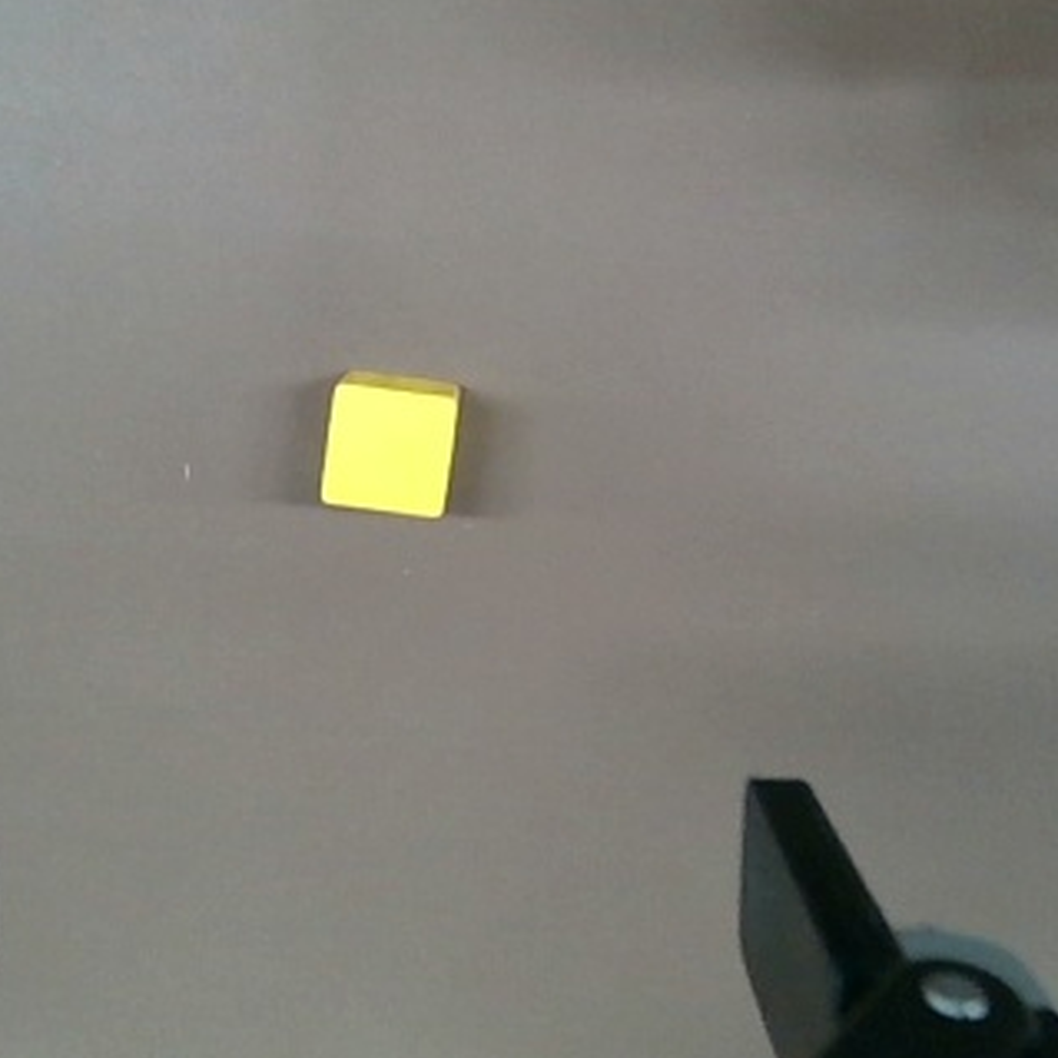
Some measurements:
Query: For a two-finger grasp, how wide is the small bright yellow cube in mm? Reply in plain English.
Result: For the small bright yellow cube, the width is 49 millimeters.
Query: Depth to the small bright yellow cube, please. Report lengths in mm. Reply in plain English.
Result: In this image, the depth of the small bright yellow cube is roughly 515 millimeters.
